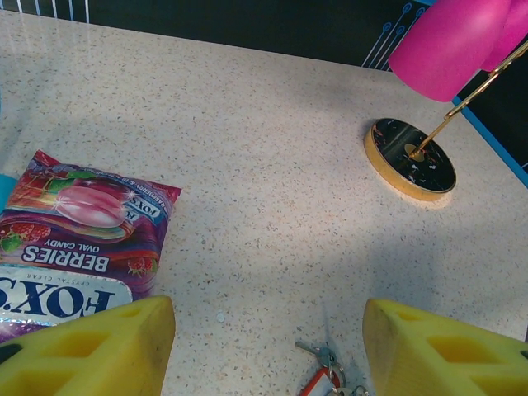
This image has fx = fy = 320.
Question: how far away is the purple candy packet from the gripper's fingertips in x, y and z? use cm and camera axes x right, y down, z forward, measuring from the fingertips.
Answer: [-14.3, -0.4, 14.2]

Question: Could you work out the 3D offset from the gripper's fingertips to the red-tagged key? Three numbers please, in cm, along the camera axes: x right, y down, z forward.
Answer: [5.0, 11.7, 17.9]

